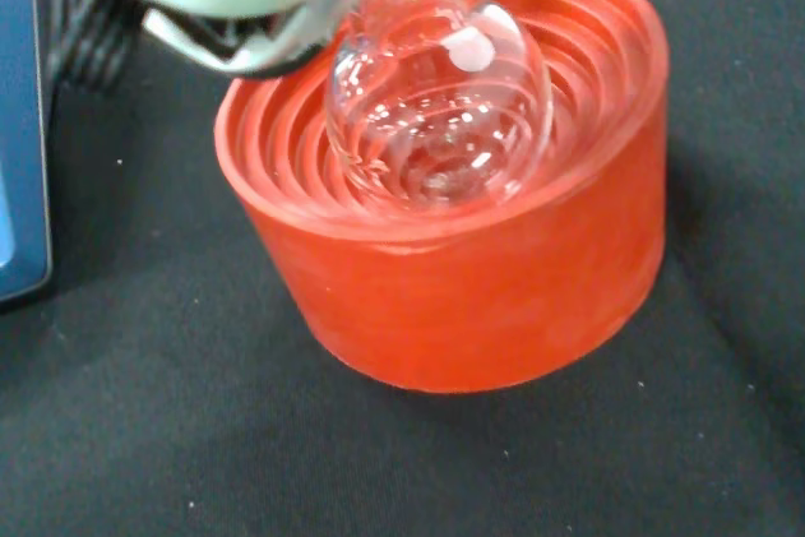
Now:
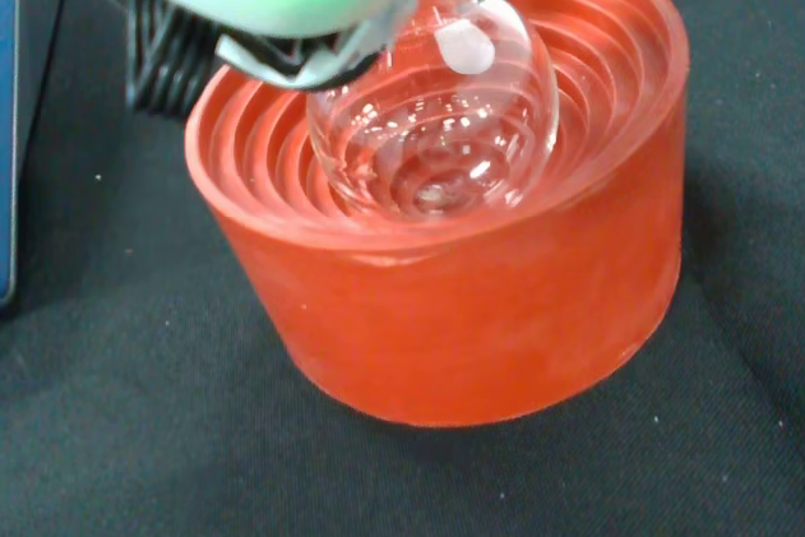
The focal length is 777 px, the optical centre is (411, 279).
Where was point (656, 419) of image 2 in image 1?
[641, 383]
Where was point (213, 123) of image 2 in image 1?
[238, 121]
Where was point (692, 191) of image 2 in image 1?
[675, 175]
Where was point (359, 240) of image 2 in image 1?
[380, 232]
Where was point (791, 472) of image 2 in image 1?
[758, 429]
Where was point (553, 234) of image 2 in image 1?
[550, 225]
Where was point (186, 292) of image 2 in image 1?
[211, 272]
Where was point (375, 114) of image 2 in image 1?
[387, 113]
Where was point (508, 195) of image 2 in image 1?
[508, 185]
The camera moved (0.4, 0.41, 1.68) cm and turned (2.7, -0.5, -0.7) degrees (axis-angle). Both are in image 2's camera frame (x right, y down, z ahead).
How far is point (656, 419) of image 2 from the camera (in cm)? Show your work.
Same point in image 1: (641, 383)
Lens distortion: small
Corrected for the turn = (641, 383) rotated by (-2.7, 0.5, 0.7) degrees = (649, 424)
Parallax in x = 649 - 656 = -7 px, too small to triangulate
Depth: about 14.3 cm
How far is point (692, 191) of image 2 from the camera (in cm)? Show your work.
Same point in image 1: (675, 175)
Lens distortion: small
Corrected for the turn = (675, 175) rotated by (-2.7, 0.5, 0.7) degrees = (682, 215)
Parallax in y = 215 - 191 = 24 px
Pixels from centre = 215 - 279 = -64 px
Depth = (focal length * move down - pixels from centre * move ahead) / parallax = (777 * 0.41 - (-64) * 1.68) / 24 = (318.57 - (-107.52)) / 24 = 426.09 / 24 = 17.8 cm
